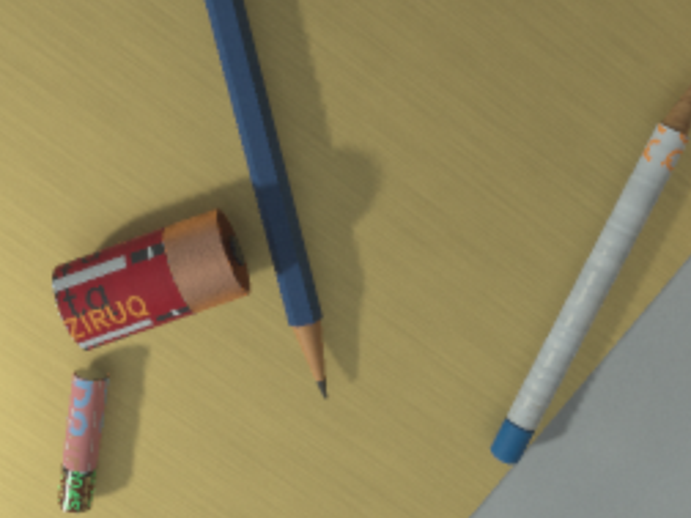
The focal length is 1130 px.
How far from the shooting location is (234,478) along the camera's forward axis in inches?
13.79

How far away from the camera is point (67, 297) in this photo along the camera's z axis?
0.312 m

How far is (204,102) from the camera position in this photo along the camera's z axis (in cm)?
32.5

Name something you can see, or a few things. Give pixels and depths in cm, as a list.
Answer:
- battery (152, 280): 31.0 cm
- pen (599, 275): 32.4 cm
- pencil (253, 116): 31.5 cm

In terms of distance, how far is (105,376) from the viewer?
338mm

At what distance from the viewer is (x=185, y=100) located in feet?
1.065

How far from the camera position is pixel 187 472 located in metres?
0.350

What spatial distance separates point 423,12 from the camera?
1.044 feet

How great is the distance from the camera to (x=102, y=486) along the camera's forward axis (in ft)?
1.154
